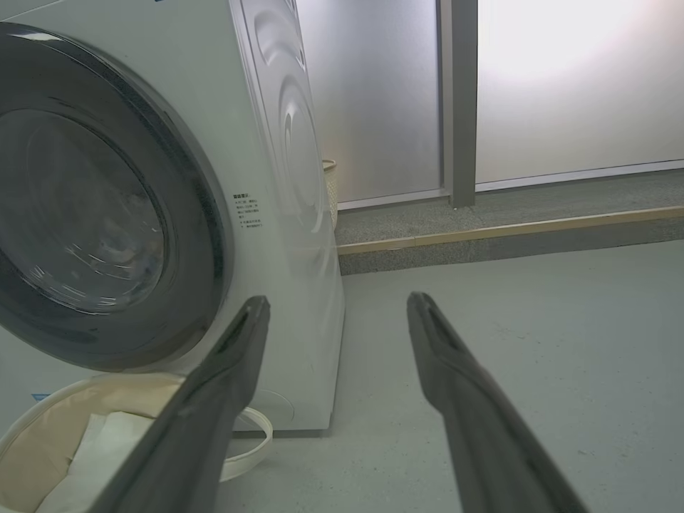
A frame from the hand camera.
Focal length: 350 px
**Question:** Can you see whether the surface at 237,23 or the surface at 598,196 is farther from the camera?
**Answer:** surface at 598,196

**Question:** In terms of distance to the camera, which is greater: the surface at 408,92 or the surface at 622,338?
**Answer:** surface at 408,92

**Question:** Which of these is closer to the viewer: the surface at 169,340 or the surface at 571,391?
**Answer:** surface at 169,340

